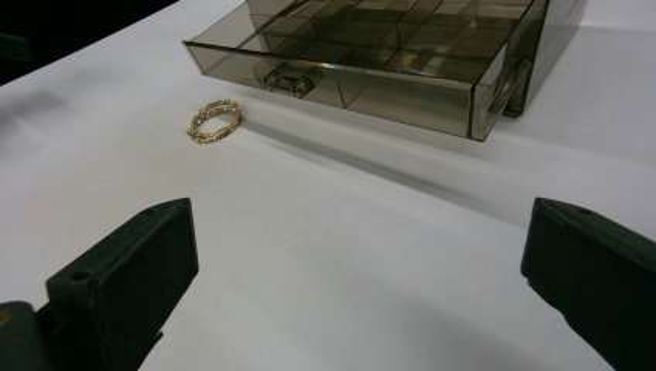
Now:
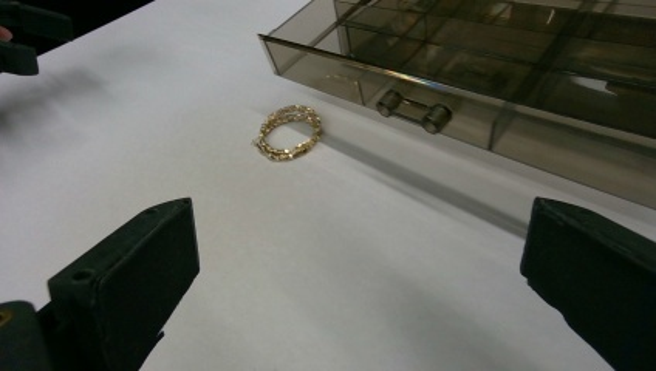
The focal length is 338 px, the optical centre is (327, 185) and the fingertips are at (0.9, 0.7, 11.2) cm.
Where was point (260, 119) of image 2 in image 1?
[193, 113]
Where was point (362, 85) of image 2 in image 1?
[257, 71]
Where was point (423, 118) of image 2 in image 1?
[292, 87]
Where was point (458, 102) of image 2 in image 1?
[317, 74]
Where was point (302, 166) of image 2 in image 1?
[222, 145]
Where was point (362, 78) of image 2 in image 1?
[257, 65]
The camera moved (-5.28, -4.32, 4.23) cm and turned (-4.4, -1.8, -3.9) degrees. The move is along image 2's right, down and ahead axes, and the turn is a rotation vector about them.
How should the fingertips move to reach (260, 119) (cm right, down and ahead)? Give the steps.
Same point in image 1: (193, 113)
Lens distortion: small
With the camera's turn undone = (193, 113) rotated by (4.4, 1.8, 3.9) degrees = (209, 78)
Shift in x = 209 - 260 = -51 px
Pixels from centre = 209 - 327 = -118 px
Depth = (focal length * move right - pixels from centre * move ahead) / shift = (338 * (-5.28) - (-118) * 4.23) / (-51) = (-1784.64 - (-499.14)) / (-51) = -1285.5 / (-51) = 25.2 cm
Right of the camera = (x - centre x) * depth / focal length = (260 - 327) * 25.2 / 338 = -5.0 cm
Down from the camera = (y - centre y) * depth / focal length = (119 - 185) * 25.2 / 338 = -4.9 cm
From the fingertips = (right, down, depth) - fingertips = (-5.0, -4.9, 25.2) - (0.9, 0.7, 11.2) = (-5.9, -5.6, 14.0) cm
If I closed now, would that point be between the fingertips? no
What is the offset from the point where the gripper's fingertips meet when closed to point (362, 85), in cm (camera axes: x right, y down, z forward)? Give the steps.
Same point in image 1: (257, 71)
Lens distortion: small
With the camera's turn undone = (257, 71) rotated by (4.4, 1.8, 3.9) degrees = (275, 38)
Shift in x = 275 - 362 = -87 px
Pixels from centre = 275 - 327 = -52 px
Depth = (focal length * move right - pixels from centre * move ahead) / shift = (338 * (-5.28) - (-52) * 4.23) / (-87) = (-1784.64 - (-219.96)) / (-87) = -1564.68 / (-87) = 18.0 cm
Right of the camera = (x - centre x) * depth / focal length = (362 - 327) * 18.0 / 338 = 1.9 cm
Down from the camera = (y - centre y) * depth / focal length = (85 - 185) * 18.0 / 338 = -5.3 cm
From the fingertips = (right, down, depth) - fingertips = (1.9, -5.3, 18.0) - (0.9, 0.7, 11.2) = (1.0, -6.0, 6.8) cm
If I closed now, would that point be between the fingertips? no
